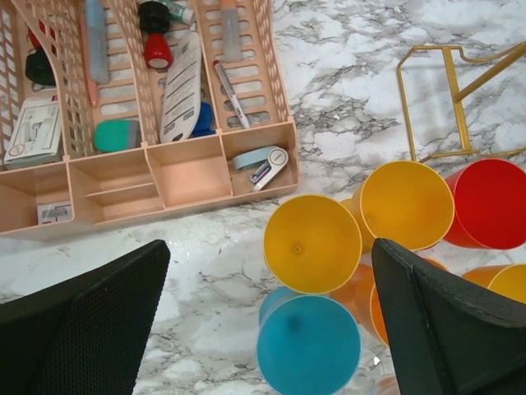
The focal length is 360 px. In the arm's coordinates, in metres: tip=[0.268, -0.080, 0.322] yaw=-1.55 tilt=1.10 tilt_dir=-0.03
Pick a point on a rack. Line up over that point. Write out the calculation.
Rack: pixel (156, 189)
Going straight down, the gripper lands at: (256, 271)
Gap right in the image ≈ -0.119 m
Gap up in the image ≈ 0.093 m
Image right, in the arm's axes = (cos(yaw), sin(yaw)) = (cos(-1.55), sin(-1.55)) = (0.021, -1.000)
Image up, in the arm's axes = (-sin(yaw), cos(yaw)) = (1.000, 0.021)
Move = gap right * image right + gap up * image up = -0.119 * (0.021, -1.000) + 0.093 * (1.000, 0.021) = (0.091, 0.121) m
New position = tip + move = (0.268, -0.080) + (0.091, 0.121) = (0.359, 0.041) m
Length of the move = sqrt(0.091^2 + 0.121^2) = 0.151 m
Lined up before moving (within 0.02 m)? 0.151 >= 0.02, so no
